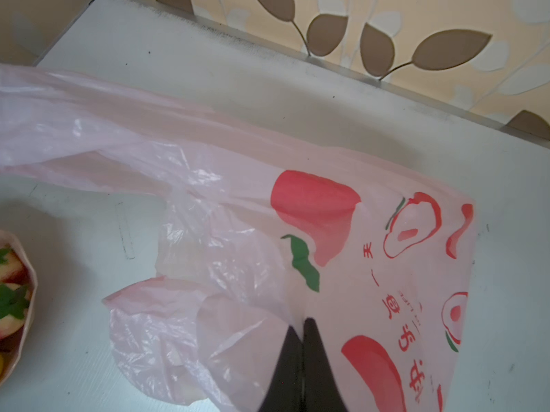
Tell me the distance between the camera and point (100, 356).
Answer:
343 mm
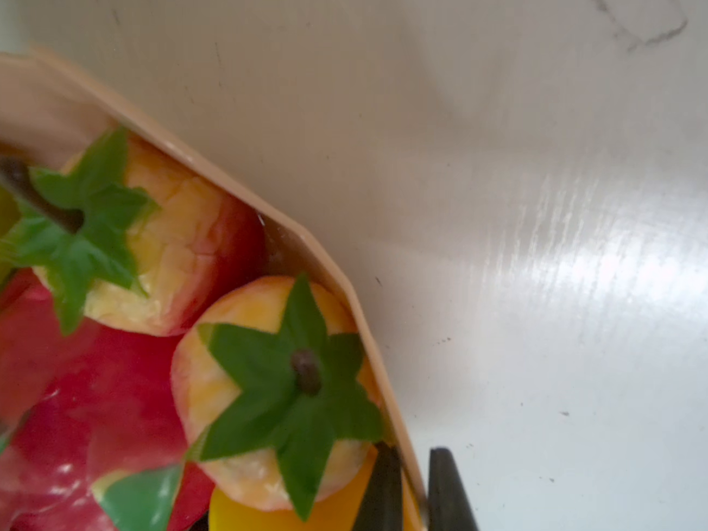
Tell me the distance between the camera and point (157, 299).
Answer:
112 mm
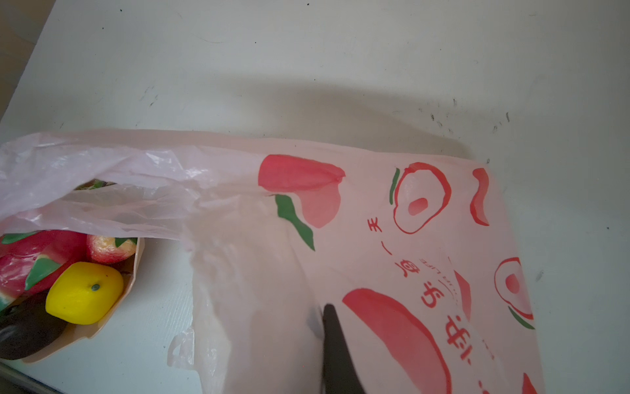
Tell me the distance between the camera and point (550, 51).
Answer:
321 mm
